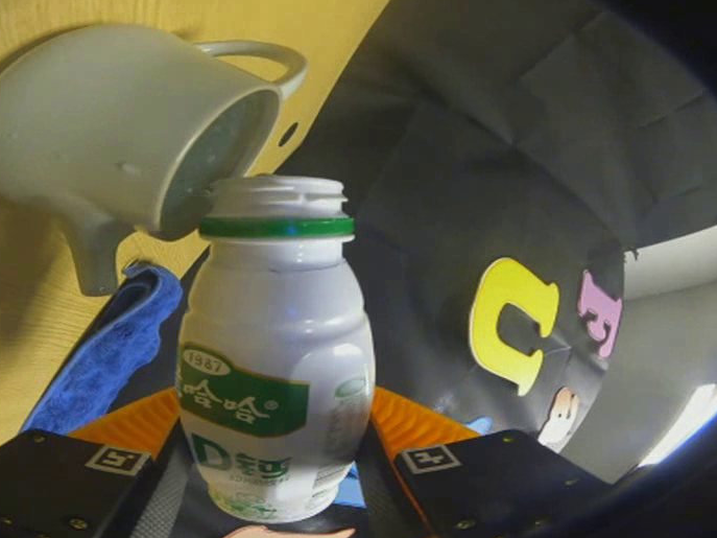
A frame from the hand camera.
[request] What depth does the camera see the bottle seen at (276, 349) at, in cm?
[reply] about 7.3 cm
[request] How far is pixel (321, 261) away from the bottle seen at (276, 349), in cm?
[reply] about 2.8 cm
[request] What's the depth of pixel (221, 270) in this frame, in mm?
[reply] about 77 mm
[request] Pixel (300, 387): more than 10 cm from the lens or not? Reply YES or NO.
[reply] NO
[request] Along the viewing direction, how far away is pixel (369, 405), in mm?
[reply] about 101 mm
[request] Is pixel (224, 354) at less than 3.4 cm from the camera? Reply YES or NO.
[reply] NO
